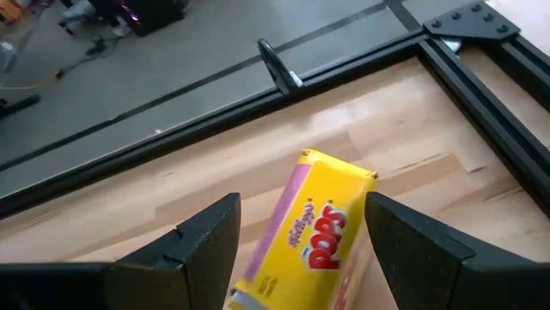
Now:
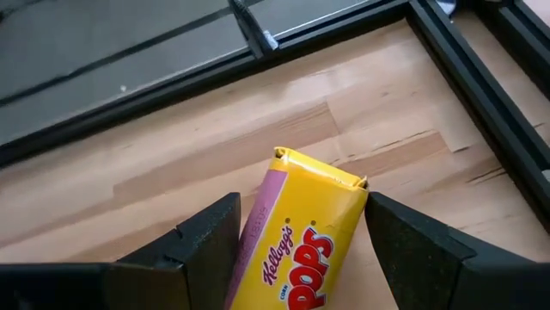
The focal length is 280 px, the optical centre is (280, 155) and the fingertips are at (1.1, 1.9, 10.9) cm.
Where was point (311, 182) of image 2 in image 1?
[330, 171]
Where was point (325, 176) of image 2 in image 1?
[342, 169]
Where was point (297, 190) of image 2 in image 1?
[319, 178]
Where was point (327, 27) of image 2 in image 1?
[347, 65]
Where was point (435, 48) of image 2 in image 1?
[445, 80]
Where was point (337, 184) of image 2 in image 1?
[351, 174]
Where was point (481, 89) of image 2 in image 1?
[490, 113]
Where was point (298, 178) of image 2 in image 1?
[320, 169]
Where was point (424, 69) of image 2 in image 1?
[436, 99]
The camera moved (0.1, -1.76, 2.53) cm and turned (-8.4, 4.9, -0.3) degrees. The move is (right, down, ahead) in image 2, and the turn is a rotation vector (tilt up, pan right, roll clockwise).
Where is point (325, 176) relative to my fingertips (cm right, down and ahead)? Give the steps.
Match in image 1: (342, 169)
Lens distortion: small
Without the rotation = (342, 169) rotated by (8.4, -4.9, 0.3) degrees = (317, 128)
Parallax in y = 128 - 176 = -48 px
Pixels from centre = 128 - 155 = -27 px
Depth = (focal length * move down - pixels from centre * move ahead) / parallax = (280 * (-1.76) - (-27) * 2.53) / (-48) = (-492.8 - (-68.31)) / (-48) = -424.49 / (-48) = 8.8 cm
Right of the camera = (x - centre x) * depth / focal length = (325 - 280) * 8.8 / 280 = 1.4 cm
Down from the camera = (y - centre y) * depth / focal length = (176 - 155) * 8.8 / 280 = 0.7 cm
From the fingertips = (right, down, depth) - fingertips = (1.4, 0.7, 8.8) - (1.1, 1.9, 10.9) = (0.3, -1.2, -2.1) cm
Between the fingers? no
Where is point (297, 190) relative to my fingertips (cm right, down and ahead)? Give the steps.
Match in image 1: (319, 178)
Lens distortion: small
Without the rotation = (319, 178) rotated by (8.4, -4.9, 0.3) degrees = (295, 137)
Parallax in y = 137 - 190 = -53 px
Pixels from centre = 137 - 155 = -18 px
Depth = (focal length * move down - pixels from centre * move ahead) / parallax = (280 * (-1.76) - (-18) * 2.53) / (-53) = (-492.8 - (-45.54)) / (-53) = -447.26 / (-53) = 8.4 cm
Right of the camera = (x - centre x) * depth / focal length = (297 - 280) * 8.4 / 280 = 0.5 cm
Down from the camera = (y - centre y) * depth / focal length = (190 - 155) * 8.4 / 280 = 1.1 cm
From the fingertips = (right, down, depth) - fingertips = (0.5, 1.1, 8.4) - (1.1, 1.9, 10.9) = (-0.6, -0.8, -2.5) cm
Between the fingers? maybe
